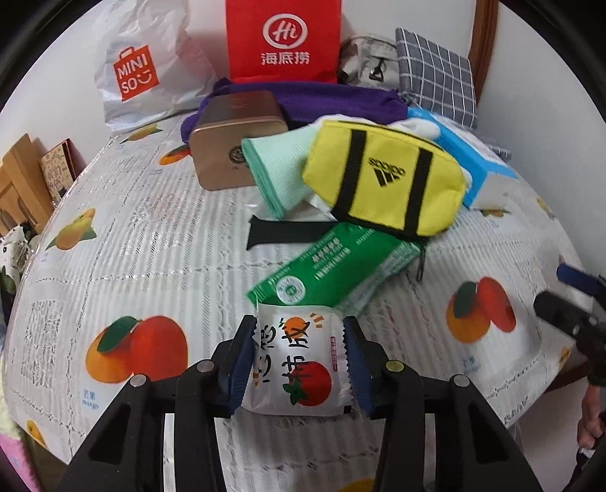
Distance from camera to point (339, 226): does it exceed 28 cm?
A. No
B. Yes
A

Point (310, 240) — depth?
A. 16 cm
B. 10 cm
A

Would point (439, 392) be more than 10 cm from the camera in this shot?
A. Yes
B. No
B

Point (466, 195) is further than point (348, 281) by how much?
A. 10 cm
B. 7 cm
B

